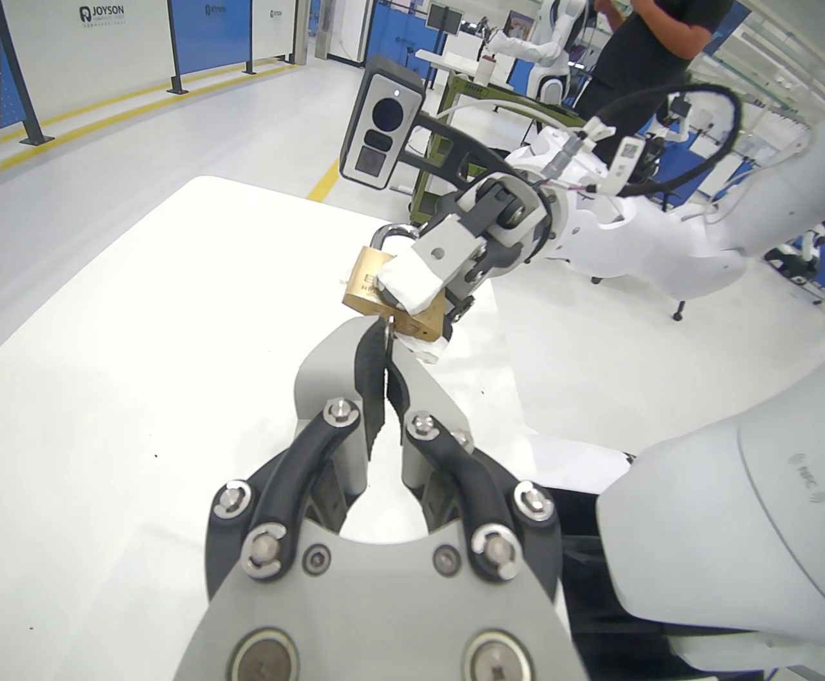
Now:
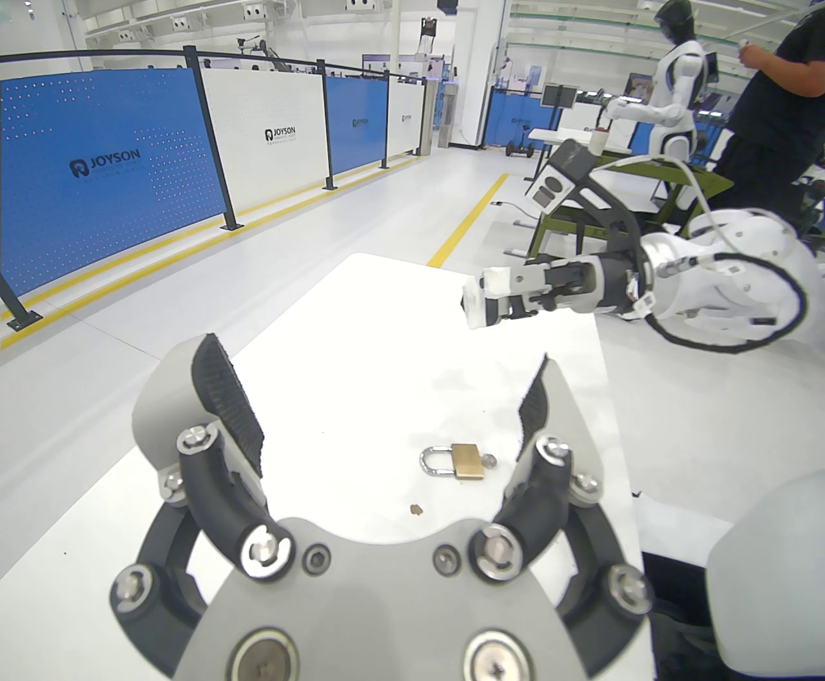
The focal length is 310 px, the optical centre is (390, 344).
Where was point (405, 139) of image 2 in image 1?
[274, 41]
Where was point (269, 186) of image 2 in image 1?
[89, 85]
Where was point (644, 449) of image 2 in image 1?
[515, 378]
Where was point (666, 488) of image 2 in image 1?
[532, 410]
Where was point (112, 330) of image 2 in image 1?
out of view
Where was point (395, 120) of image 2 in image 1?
[262, 14]
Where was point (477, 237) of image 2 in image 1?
hidden
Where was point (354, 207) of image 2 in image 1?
[211, 119]
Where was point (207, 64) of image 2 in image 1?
out of view
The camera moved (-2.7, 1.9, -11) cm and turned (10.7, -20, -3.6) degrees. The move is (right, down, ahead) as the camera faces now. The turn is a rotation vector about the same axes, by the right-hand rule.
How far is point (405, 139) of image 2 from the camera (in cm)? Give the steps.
In image 1: (274, 41)
Lens distortion: too large to triangulate
Estimated depth ≈ 447.6 cm
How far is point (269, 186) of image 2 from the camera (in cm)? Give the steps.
In image 1: (89, 85)
Lens distortion: too large to triangulate
Estimated depth ≈ 263.8 cm
